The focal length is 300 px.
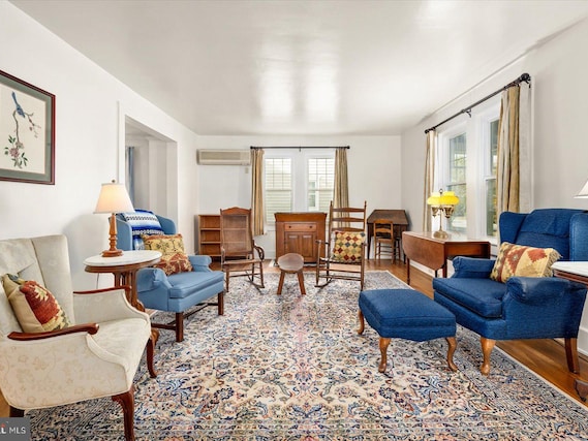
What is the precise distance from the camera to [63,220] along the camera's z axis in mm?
2468

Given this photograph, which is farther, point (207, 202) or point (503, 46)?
point (207, 202)

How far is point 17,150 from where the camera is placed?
2.05 metres

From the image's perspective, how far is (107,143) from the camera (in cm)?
308

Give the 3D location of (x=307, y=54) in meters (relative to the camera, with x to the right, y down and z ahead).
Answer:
(0.12, -1.49, 2.70)

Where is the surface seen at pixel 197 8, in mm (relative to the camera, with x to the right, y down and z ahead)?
(-665, -1465, 2073)

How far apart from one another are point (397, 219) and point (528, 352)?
3.58 meters

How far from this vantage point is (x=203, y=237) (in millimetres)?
5607

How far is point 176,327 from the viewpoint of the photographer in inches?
94.2

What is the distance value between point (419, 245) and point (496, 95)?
70.8 inches

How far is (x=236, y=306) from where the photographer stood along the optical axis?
3.22m

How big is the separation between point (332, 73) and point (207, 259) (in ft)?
7.52

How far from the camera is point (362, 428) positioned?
146 centimetres

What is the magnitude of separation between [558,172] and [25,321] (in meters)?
3.64

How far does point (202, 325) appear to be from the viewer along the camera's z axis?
2.71 meters

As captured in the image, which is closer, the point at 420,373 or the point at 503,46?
the point at 420,373

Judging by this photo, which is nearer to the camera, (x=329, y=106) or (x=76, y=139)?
(x=76, y=139)

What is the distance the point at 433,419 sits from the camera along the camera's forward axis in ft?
5.00

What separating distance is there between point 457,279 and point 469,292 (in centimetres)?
34

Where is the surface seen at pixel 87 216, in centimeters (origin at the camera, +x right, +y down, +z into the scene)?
(-191, -4, 276)

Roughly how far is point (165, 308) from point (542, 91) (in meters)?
3.65

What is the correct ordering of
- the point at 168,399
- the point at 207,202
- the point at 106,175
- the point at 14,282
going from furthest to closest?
the point at 207,202
the point at 106,175
the point at 168,399
the point at 14,282

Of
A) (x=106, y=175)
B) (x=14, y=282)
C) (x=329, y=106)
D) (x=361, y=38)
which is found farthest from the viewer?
(x=329, y=106)
